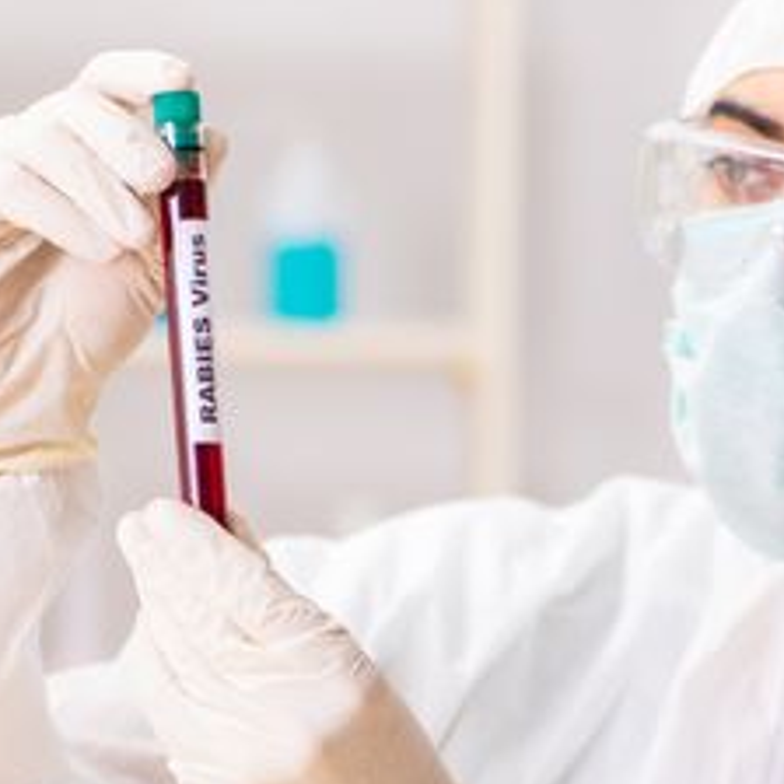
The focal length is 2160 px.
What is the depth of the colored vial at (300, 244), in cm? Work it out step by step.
Opposite edges: (306, 142), (305, 324)
Physical size ≈ 18.9 cm
Size in pixels = √((306 − 305)² + (324 − 142)²) = 182 px
Distance from the camera = focal length × physical size ÷ size in pixels = 2160 × 18.9 ÷ 182 = 224.3 cm
